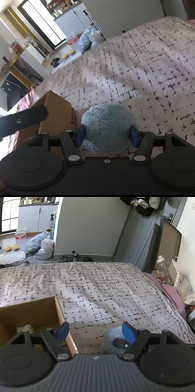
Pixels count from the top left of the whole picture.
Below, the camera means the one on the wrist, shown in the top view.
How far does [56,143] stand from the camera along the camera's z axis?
3.38 inches

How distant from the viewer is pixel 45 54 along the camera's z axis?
2.83 meters

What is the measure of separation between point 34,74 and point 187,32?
1.88 m

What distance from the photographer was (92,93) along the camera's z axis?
340mm

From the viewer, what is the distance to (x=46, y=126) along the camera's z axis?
19.6 centimetres

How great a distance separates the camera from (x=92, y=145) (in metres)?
0.12

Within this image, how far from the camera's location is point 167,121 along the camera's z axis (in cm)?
17.7

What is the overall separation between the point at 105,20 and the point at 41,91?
1165 millimetres

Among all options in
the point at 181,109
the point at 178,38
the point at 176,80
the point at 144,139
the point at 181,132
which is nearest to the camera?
the point at 144,139

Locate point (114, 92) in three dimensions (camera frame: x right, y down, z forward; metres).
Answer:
(0.044, -0.014, 0.291)

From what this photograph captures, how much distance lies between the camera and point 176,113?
0.17m

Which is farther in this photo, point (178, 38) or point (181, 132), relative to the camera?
point (178, 38)

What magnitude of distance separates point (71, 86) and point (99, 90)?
13.4cm

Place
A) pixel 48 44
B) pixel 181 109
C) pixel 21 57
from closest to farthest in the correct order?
pixel 181 109 < pixel 21 57 < pixel 48 44

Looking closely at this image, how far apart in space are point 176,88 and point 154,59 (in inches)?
4.79

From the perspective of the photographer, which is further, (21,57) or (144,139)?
(21,57)

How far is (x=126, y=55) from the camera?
359mm

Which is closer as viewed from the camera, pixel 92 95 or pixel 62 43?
pixel 92 95

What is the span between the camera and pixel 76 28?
2220 millimetres

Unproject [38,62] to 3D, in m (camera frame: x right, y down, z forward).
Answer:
(-1.054, -0.611, 1.723)

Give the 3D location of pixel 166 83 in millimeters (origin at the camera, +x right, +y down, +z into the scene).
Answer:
(160, -34, 224)

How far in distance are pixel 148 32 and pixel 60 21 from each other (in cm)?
246.4

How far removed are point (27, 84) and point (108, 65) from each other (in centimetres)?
95.8
